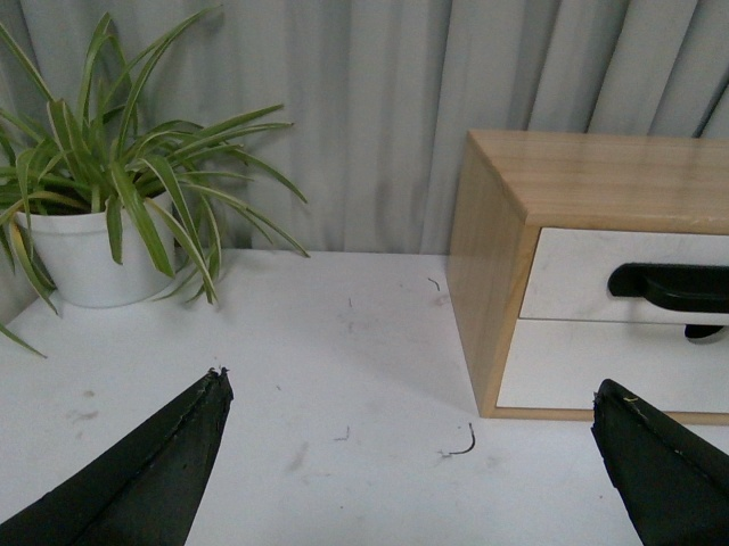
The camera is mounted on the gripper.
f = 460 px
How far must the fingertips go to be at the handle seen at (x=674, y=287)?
31.6 cm.
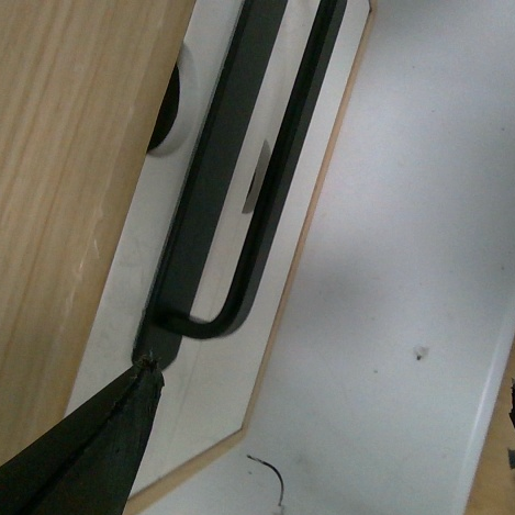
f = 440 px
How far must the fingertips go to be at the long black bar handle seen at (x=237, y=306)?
7.4 cm.
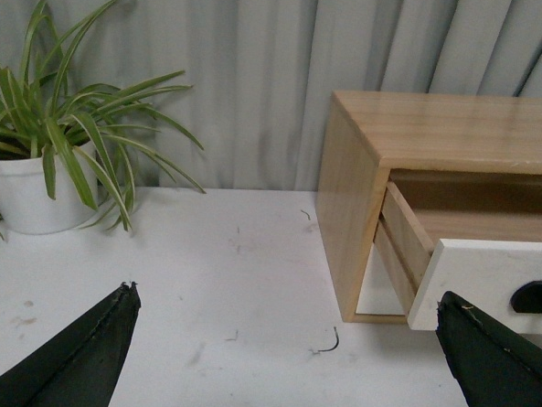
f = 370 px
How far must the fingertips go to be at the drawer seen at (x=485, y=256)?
19.1 cm.
